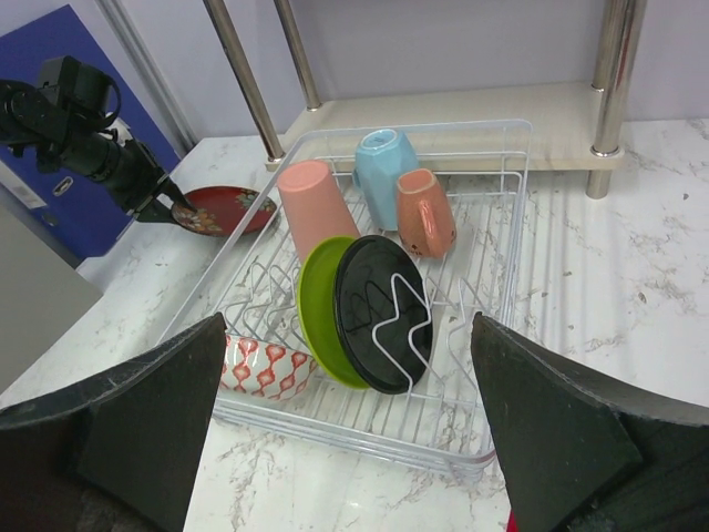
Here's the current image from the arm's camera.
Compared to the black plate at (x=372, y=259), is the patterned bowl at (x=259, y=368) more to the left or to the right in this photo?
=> left
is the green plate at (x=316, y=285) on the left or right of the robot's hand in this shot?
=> left
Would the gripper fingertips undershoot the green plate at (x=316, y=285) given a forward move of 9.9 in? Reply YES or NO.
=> NO
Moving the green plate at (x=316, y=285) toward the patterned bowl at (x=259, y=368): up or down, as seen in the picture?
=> down
